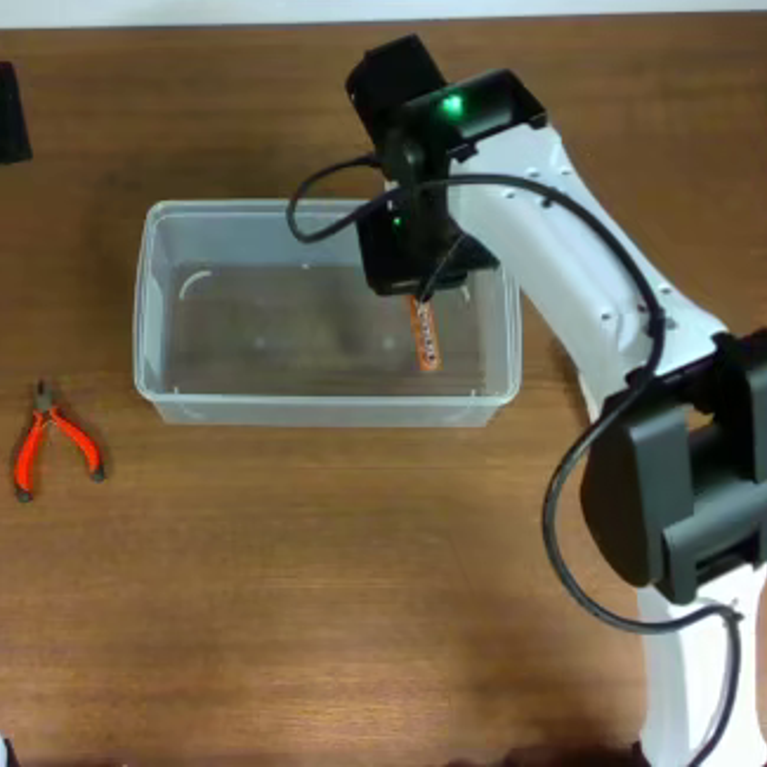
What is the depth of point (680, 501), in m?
0.521
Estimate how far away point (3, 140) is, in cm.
70.8
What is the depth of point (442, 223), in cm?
71.4
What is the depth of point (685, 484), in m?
0.517
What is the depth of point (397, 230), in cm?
77.4
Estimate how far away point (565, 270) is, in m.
0.557
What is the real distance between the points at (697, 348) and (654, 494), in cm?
7.3
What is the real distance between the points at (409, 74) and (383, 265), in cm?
15.0
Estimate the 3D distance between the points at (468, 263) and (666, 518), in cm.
31.4
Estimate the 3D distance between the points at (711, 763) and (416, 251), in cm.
37.8
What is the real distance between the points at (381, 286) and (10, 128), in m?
0.284
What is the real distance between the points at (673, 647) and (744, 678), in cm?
5.6
